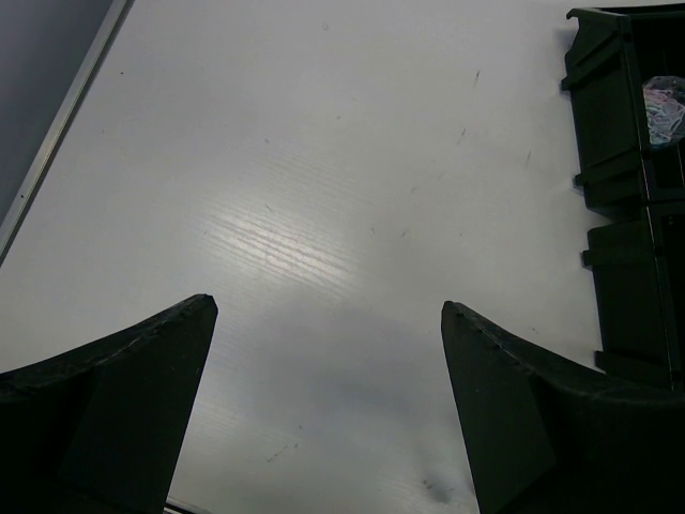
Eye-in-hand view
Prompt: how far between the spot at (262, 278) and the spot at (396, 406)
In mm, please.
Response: Approx. 154 mm

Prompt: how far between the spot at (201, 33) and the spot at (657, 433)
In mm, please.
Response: Approx. 407 mm

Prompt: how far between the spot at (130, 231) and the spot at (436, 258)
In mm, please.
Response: Approx. 256 mm

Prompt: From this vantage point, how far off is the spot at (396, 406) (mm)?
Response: Approx. 352 mm

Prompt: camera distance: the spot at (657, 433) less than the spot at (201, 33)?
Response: Yes

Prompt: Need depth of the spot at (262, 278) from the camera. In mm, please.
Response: Approx. 348 mm

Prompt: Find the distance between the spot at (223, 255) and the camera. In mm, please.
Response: Approx. 347 mm

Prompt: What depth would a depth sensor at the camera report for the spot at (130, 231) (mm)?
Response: Approx. 341 mm

